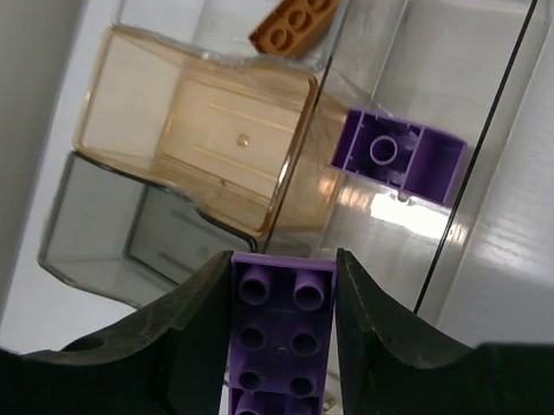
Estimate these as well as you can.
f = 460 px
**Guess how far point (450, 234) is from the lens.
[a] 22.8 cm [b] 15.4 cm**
[a]

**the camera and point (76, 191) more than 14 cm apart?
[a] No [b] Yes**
[b]

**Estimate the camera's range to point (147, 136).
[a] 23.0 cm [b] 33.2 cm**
[b]

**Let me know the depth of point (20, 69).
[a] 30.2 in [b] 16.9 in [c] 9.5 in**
[b]

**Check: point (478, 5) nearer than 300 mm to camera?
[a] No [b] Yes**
[b]

